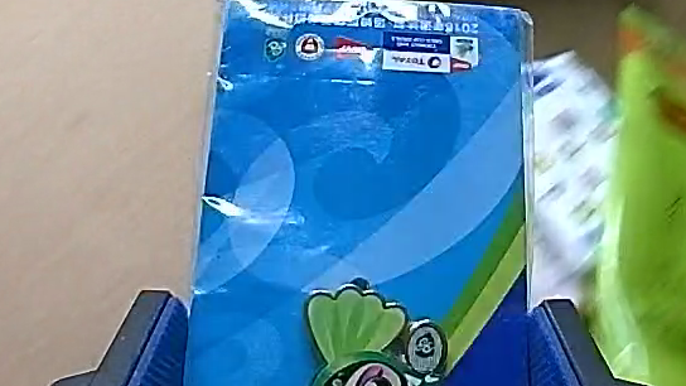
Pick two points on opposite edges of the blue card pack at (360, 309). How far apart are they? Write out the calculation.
True size: about 5.1 cm
Edges: (192, 302), (526, 316)
Size in the image = sqrt((526 - 192)^2 + (316 - 302)^2) = 334 px
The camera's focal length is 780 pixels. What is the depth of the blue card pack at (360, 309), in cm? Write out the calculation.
Distance = focal length * true size / size in the image = 780 * 5.1 / 334 = 11.9 cm
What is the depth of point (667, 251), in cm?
19.1
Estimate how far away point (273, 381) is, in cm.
10.9
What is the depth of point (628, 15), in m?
0.242
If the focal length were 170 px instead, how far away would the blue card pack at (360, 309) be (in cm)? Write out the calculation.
Distance = focal length * true size / size in the image = 170 * 5.1 / 334 = 2.6 cm
